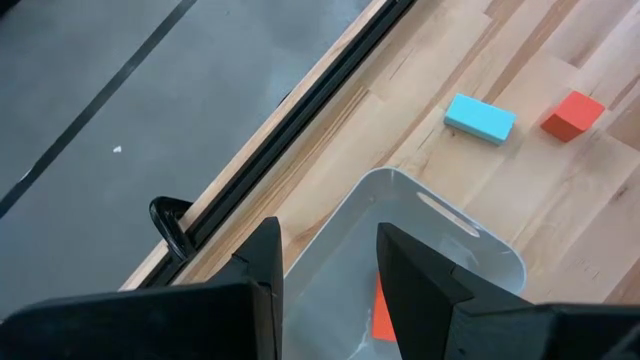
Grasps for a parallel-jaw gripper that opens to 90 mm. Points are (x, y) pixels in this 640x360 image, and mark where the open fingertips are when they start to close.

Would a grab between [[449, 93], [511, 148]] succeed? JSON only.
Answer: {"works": true}

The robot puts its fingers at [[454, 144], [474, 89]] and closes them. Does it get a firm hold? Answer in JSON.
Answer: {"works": true}

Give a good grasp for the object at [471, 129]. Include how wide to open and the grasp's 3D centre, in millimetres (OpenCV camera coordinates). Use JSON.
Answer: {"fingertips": [[466, 143], [488, 99]], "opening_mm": 52, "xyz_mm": [157, -62, 327]}

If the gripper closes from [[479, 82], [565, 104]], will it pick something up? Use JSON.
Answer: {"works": false, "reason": "finger_hits_object"}

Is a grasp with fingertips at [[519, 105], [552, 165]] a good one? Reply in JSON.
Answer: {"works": false, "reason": "slips"}

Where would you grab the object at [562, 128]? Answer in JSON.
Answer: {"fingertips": [[540, 105], [592, 136]]}

